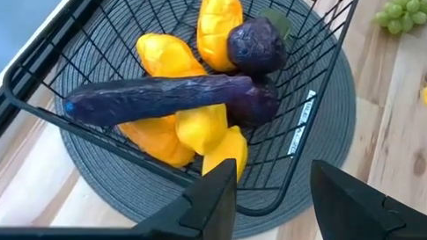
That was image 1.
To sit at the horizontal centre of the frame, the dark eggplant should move right.
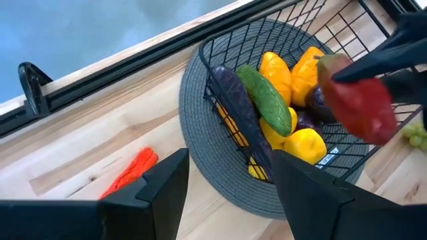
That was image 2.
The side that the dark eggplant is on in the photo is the right.
